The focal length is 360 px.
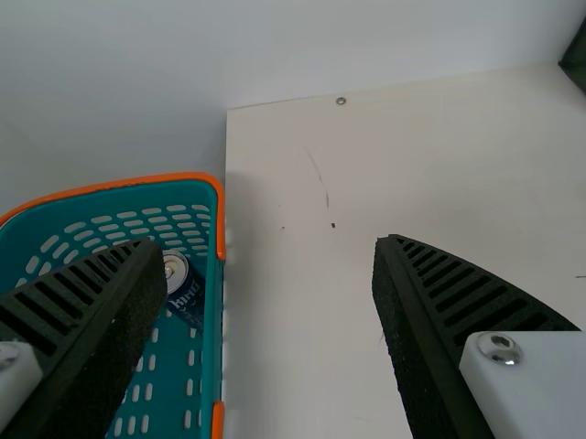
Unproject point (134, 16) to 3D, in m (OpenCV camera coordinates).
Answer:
(-0.184, -0.229, 0.409)

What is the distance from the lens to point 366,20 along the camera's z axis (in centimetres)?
43.7

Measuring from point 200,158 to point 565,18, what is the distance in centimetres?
55.4

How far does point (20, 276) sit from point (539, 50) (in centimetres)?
72.5

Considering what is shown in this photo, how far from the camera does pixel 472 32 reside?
1.513ft

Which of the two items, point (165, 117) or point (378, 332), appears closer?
point (378, 332)

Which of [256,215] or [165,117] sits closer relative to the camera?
[256,215]

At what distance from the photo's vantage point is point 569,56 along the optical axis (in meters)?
0.486

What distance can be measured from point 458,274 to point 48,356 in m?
0.095

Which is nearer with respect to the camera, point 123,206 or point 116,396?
point 116,396

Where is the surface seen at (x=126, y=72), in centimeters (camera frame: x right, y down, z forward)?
(-21.9, -18.6, 46.6)

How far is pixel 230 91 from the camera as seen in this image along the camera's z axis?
1.659ft

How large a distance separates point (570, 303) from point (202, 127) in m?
0.510

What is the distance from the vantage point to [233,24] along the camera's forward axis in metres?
0.426

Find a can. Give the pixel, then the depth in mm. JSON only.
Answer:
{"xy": [186, 294], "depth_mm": 391}

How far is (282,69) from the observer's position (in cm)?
48.4

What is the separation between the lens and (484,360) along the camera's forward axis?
0.211ft

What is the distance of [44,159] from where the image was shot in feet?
1.866
